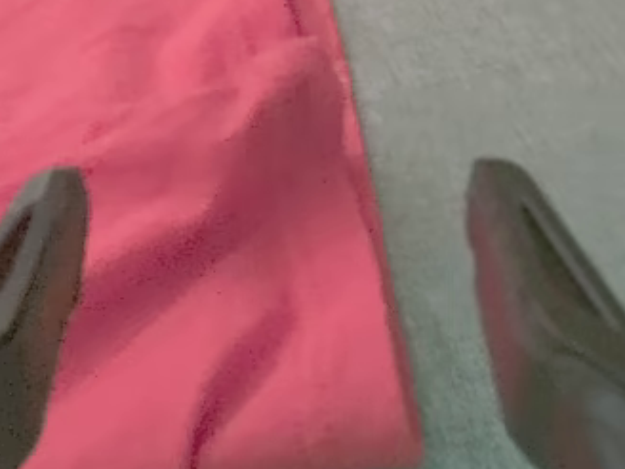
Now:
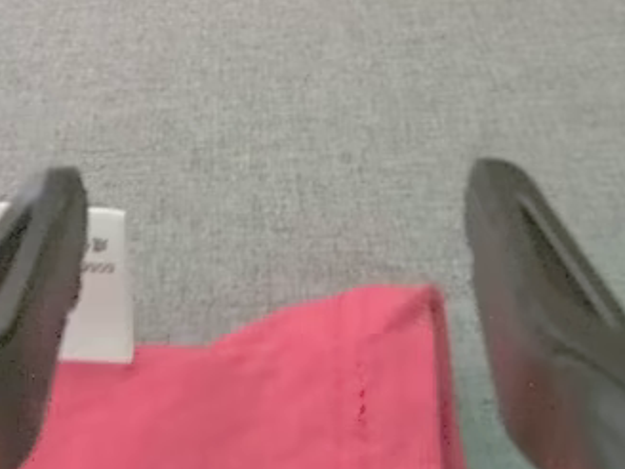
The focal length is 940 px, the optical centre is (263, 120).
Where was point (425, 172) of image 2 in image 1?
out of view
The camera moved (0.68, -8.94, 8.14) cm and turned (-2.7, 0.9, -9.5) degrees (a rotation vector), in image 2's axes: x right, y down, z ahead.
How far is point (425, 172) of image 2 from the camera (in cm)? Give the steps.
In image 1: out of view, so can't triangulate
Depth by eye ≈ 21.6 cm
